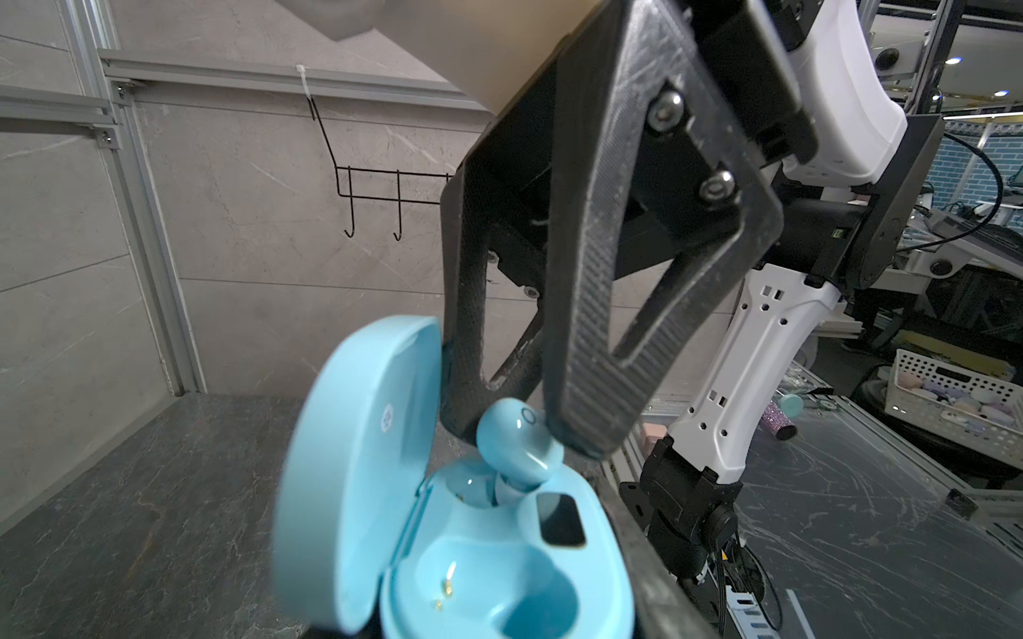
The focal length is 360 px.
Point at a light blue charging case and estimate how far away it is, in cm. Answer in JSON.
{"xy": [467, 566], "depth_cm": 6.3}
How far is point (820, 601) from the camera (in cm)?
39.6
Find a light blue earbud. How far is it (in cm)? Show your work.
Pixel: (509, 435)
Endpoints: (488, 409), (549, 477)
Apparent size = √((549 − 488)² + (477 − 409)²) = 91 px
Real size ≈ 1.9 cm
Depth = focal length × real size / apparent size = 360 × 1.9 / 91 = 7.5 cm
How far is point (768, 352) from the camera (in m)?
0.321
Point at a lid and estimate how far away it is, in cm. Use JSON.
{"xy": [349, 451], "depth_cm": 4.4}
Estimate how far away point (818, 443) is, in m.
0.627
